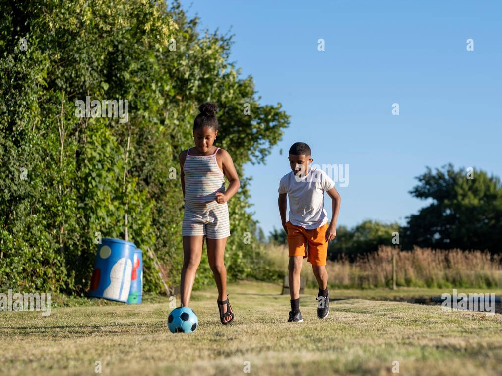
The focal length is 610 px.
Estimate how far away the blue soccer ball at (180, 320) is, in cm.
531.2
